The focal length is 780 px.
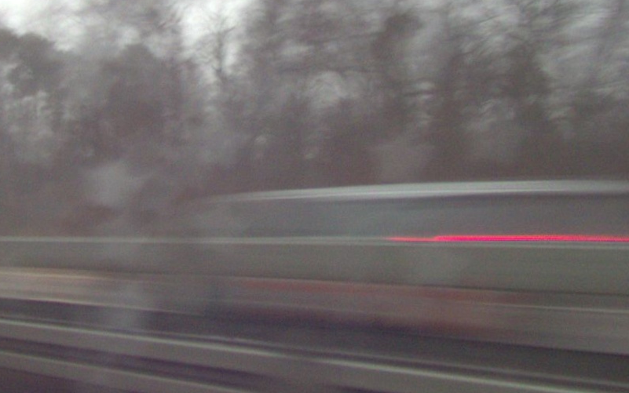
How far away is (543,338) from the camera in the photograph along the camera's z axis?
3776mm

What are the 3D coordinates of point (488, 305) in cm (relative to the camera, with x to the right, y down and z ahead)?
(69, 44, 343)

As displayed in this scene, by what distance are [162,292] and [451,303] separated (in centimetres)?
157

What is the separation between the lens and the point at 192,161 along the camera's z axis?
13.7ft

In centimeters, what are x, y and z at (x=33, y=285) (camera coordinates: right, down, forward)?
(-182, 57, 486)

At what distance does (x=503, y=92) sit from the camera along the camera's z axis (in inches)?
1091

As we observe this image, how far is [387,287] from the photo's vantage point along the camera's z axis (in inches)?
142

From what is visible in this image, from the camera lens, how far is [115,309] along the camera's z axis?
479 inches

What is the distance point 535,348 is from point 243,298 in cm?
137

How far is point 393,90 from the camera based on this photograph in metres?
32.8

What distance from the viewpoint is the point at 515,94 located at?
27715 millimetres

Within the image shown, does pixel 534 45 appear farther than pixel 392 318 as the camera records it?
Yes

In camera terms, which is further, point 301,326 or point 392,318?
point 301,326

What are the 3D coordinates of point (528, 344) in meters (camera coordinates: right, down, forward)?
(0.96, 0.67, 3.86)

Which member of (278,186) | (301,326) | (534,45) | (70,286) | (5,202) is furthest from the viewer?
(5,202)

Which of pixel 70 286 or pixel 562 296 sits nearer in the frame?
pixel 562 296

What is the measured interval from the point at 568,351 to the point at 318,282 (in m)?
1.15

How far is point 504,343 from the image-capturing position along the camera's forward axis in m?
3.89

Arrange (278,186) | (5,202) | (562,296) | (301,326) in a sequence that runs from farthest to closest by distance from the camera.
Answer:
1. (5,202)
2. (301,326)
3. (278,186)
4. (562,296)

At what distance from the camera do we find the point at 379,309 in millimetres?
3603

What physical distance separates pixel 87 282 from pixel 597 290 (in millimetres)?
2735

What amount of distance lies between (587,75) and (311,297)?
2695 cm

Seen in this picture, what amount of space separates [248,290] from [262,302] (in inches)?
4.5
